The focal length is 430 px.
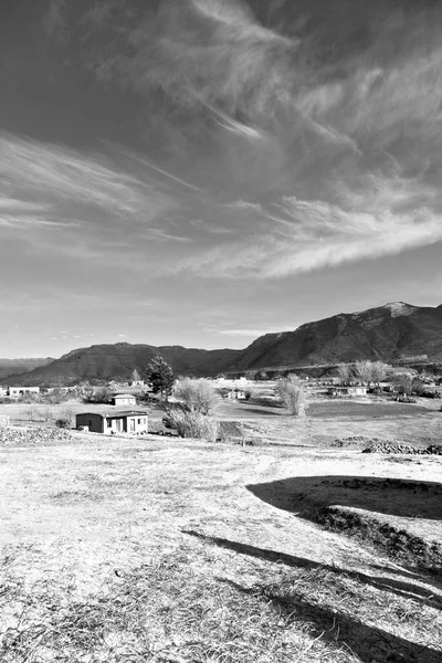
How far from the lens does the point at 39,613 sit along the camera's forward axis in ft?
18.7

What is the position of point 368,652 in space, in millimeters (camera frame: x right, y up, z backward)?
(1755, -3818, -5109)

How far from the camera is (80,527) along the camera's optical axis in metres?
10.0

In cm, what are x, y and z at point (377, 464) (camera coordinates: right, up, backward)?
(783, -667, -2152)

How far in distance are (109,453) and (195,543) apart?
15.5 metres

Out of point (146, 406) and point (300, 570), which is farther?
point (146, 406)

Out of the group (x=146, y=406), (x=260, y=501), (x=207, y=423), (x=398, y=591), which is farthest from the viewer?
(x=146, y=406)

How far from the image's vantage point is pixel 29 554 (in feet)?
26.4

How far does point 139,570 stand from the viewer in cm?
745

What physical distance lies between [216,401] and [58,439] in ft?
128

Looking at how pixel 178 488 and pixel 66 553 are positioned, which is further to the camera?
pixel 178 488

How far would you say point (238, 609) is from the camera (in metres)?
5.96

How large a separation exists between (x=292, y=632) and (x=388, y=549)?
511 cm

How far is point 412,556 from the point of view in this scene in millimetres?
9047

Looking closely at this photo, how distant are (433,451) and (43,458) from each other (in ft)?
84.3

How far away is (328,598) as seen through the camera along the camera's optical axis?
6.43 meters

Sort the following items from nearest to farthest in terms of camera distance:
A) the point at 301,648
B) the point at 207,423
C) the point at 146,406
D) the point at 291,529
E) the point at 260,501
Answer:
the point at 301,648
the point at 291,529
the point at 260,501
the point at 207,423
the point at 146,406

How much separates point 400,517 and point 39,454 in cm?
1820

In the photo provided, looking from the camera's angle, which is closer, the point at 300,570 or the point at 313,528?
the point at 300,570

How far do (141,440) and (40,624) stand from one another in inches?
1110

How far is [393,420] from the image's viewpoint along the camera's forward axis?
207 ft

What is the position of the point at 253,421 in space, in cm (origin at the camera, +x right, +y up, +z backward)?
(466, -1286, -6134)

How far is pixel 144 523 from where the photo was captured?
1055cm
